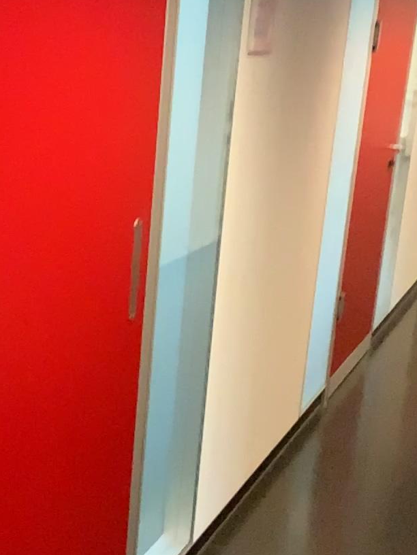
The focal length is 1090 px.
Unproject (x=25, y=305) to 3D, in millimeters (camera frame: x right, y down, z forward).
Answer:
(-326, 49, 1933)

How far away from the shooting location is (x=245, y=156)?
10.2ft

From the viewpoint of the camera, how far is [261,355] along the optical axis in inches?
139

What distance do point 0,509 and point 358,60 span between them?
9.29 feet

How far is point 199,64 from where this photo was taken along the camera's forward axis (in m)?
2.85

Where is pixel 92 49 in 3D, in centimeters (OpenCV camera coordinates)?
(-21, -42, 203)

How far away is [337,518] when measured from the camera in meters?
3.63

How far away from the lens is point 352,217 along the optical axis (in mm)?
4717

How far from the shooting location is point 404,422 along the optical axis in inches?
183

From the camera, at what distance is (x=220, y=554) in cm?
329

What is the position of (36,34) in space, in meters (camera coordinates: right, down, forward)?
(-0.29, -0.40, 1.81)

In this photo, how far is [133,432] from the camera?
8.49ft

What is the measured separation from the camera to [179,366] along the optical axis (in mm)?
2907
